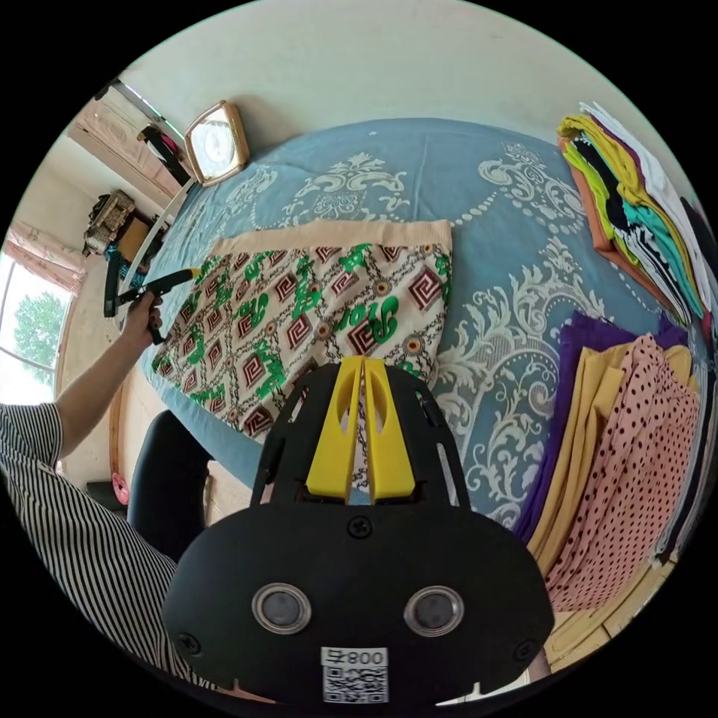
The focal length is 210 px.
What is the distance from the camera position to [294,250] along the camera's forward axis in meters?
0.457

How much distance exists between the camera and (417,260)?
0.343 meters

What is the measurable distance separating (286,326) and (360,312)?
156 mm

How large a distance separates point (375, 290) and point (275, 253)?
1.009 ft

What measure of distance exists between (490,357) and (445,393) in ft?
0.297

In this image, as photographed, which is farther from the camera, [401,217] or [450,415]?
[401,217]

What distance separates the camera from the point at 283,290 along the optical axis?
433 mm

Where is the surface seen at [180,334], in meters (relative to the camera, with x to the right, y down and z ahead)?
(-0.570, -0.082, 0.529)

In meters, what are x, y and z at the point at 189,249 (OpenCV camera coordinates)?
(-0.800, -0.521, 0.728)

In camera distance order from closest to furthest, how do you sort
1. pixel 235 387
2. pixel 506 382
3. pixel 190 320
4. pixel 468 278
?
1. pixel 506 382
2. pixel 468 278
3. pixel 235 387
4. pixel 190 320

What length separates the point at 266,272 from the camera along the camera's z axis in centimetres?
46.8

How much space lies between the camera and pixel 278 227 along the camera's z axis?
0.525 m

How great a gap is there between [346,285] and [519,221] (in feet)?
1.325

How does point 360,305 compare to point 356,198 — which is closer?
point 360,305

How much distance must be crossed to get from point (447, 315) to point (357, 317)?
0.149 meters

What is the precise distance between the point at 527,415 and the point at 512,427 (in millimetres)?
32

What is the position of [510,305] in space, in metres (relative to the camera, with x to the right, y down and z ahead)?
(0.252, -0.090, 0.293)

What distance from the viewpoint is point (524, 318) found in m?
0.281

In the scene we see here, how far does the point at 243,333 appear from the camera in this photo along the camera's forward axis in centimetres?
44.0

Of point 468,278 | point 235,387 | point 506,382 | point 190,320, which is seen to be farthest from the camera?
point 190,320

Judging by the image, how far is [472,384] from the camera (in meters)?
0.288

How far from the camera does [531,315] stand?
27.8 centimetres

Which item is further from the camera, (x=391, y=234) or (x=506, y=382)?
(x=391, y=234)
